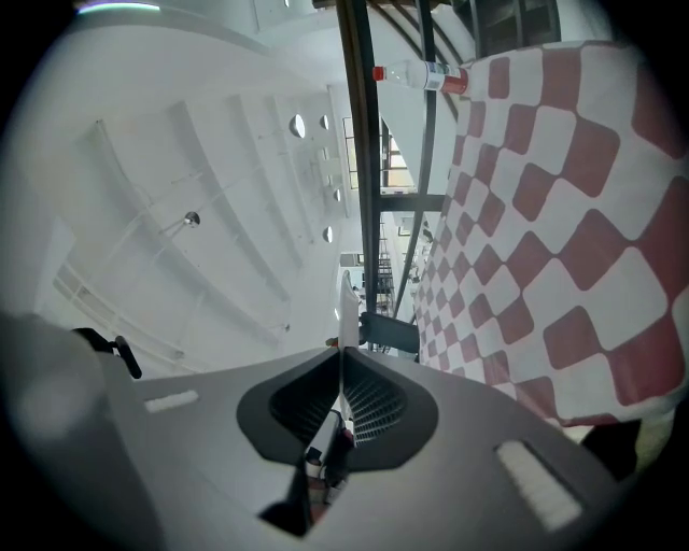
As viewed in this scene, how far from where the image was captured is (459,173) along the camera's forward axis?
1.237ft

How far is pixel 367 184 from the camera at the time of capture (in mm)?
557

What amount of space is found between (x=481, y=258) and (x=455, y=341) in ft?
0.92

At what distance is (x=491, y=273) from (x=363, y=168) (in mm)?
499

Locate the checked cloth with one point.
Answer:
(538, 216)

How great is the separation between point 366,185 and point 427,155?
0.821 ft

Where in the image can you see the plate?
(342,307)

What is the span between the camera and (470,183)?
0.33 meters

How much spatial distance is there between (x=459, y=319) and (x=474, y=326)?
0.08 m

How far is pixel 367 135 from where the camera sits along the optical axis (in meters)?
0.43

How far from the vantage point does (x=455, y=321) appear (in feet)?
1.49

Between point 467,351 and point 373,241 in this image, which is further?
point 373,241

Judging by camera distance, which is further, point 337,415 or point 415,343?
point 415,343

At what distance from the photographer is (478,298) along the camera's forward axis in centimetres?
34.3

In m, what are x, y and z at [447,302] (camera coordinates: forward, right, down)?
(0.517, 0.352, 0.115)

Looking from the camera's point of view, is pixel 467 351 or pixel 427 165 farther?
pixel 427 165

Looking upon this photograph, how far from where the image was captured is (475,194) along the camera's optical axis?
324 mm

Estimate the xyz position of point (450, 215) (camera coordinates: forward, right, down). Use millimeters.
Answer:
(469, 339, -178)

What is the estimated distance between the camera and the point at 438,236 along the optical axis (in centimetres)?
57.4
